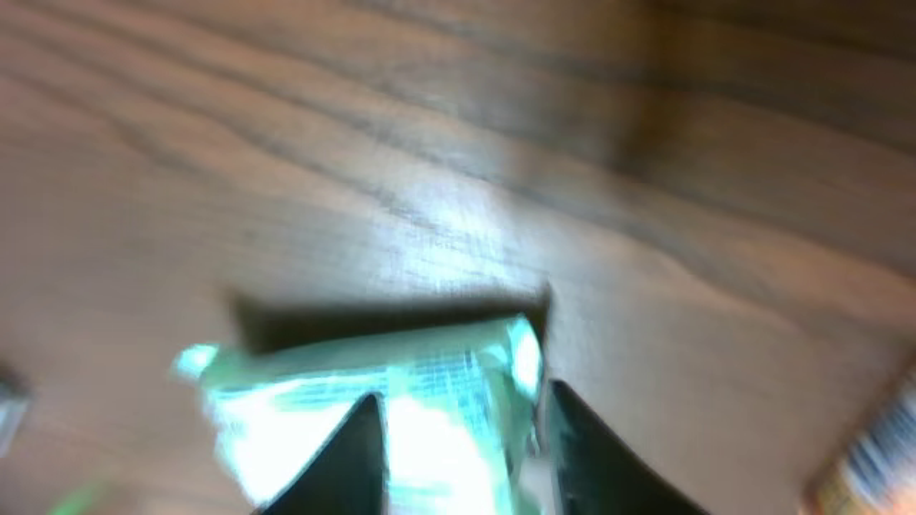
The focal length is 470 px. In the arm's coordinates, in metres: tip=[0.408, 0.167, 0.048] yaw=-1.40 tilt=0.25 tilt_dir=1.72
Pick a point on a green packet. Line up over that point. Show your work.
Green packet: pixel (452, 376)
Going straight down, the gripper lands at: (499, 297)
Offset right in the picture ~ -0.009 m
Offset up in the picture ~ -0.018 m
Picture right, in the arm's axes = (cos(yaw), sin(yaw)) = (cos(-1.40), sin(-1.40)) = (0.170, -0.985)
Picture up, in the arm's axes = (-sin(yaw), cos(yaw)) = (0.985, 0.170)
Move = offset right * picture right + offset up * picture up = -0.009 * (0.170, -0.985) + (-0.018) * (0.985, 0.170) = (-0.019, 0.006) m
Target = tip + move = (0.408, 0.167) + (-0.019, 0.006) = (0.389, 0.173) m
Distance to move = sqrt((-0.019)**2 + 0.006**2) = 0.01992 m
Lined up before the move (within 0.02 m)? 0.01992 < 0.02, so yes
